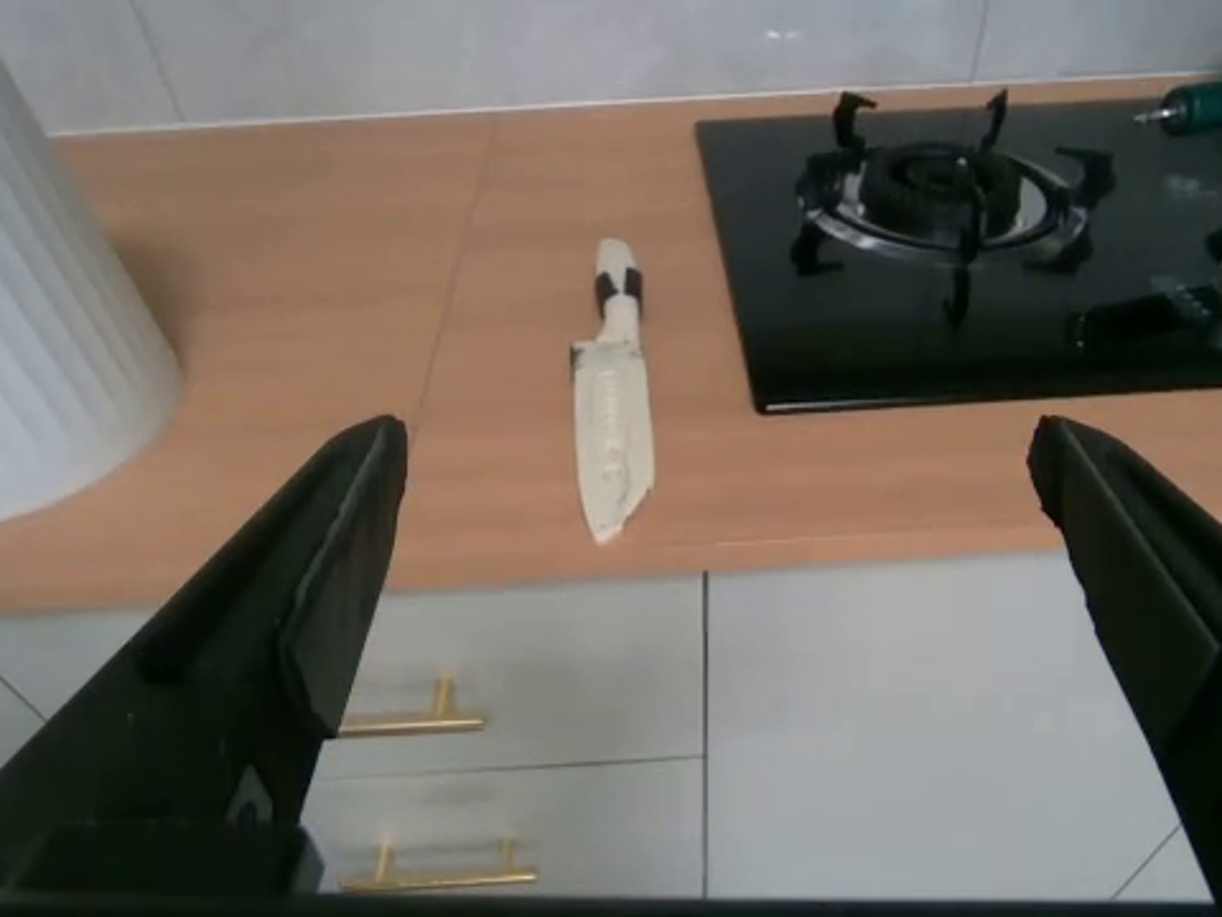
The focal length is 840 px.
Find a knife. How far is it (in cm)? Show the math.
Position in the image: (614, 385)
Edge pixels: (574, 392), (648, 388)
Span in pixels = sqrt((648 - 574)**2 + (392 - 388)**2) = 74 px
Physical span ~ 3.7 cm
Distance = focal length * physical span / span in pixels = 840 * 3.7 / 74 = 42.0 cm
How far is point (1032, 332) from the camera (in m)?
0.459
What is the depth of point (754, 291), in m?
0.476
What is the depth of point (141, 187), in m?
0.627
